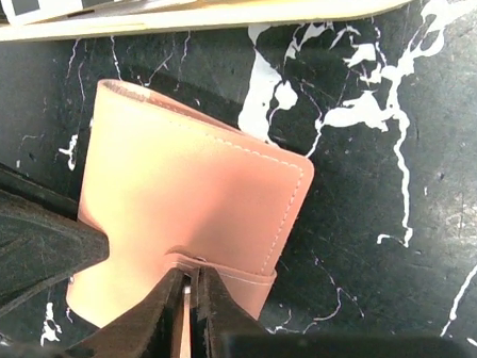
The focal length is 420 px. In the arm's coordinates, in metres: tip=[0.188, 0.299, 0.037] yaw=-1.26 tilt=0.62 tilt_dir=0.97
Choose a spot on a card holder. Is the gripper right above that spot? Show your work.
Card holder: at (184, 191)
Going straight down, the gripper lands at: (193, 268)
Offset right in the image: about -0.003 m
Offset up in the image: about 0.028 m
Image right, in the arm's axes = (cos(yaw), sin(yaw)) = (cos(-1.26), sin(-1.26)) = (0.306, -0.952)
Image up, in the arm's axes = (-sin(yaw), cos(yaw)) = (0.952, 0.306)
Move = offset right * image right + offset up * image up = -0.003 * (0.306, -0.952) + 0.028 * (0.952, 0.306) = (0.026, 0.011) m
Goal = tip + move = (0.188, 0.299) + (0.026, 0.011) = (0.214, 0.310) m
Length of the move = sqrt(0.026^2 + 0.011^2) = 0.028 m
Lined up (within 0.02 m)? 0.028 >= 0.02, so no
